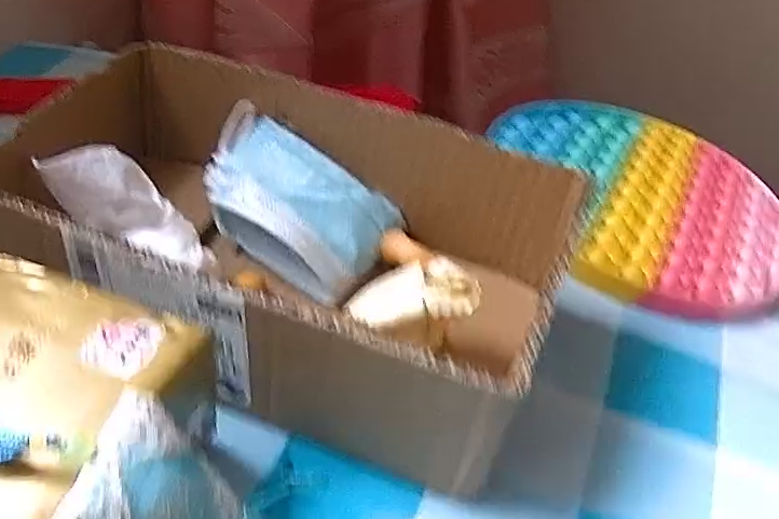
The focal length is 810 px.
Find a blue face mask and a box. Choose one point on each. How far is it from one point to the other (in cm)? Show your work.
Blue face mask: at (284, 200), depth ≈ 34.1 cm
Box: at (392, 405), depth ≈ 26.0 cm
Offset across the image ≈ 9.3 cm
Depth offset = 34.1 − 26.0 = 8.1 cm
Distance = √(offset across the image² + depth offset²) = √(9.3² + 8.1²) = 12.3 cm
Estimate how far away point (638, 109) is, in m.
1.038
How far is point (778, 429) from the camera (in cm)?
32.4
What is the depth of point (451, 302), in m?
0.288
